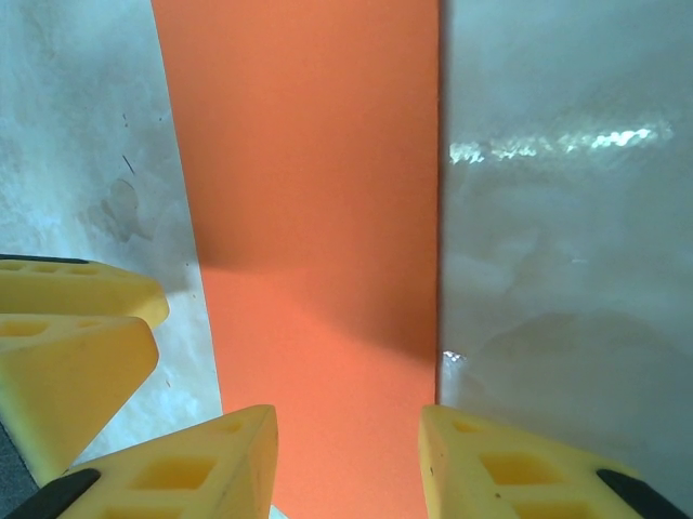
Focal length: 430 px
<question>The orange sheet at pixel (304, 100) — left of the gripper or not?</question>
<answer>yes</answer>
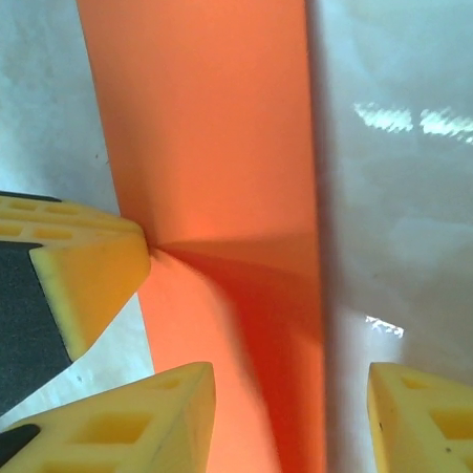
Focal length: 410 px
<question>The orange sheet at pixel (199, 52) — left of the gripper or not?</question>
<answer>yes</answer>
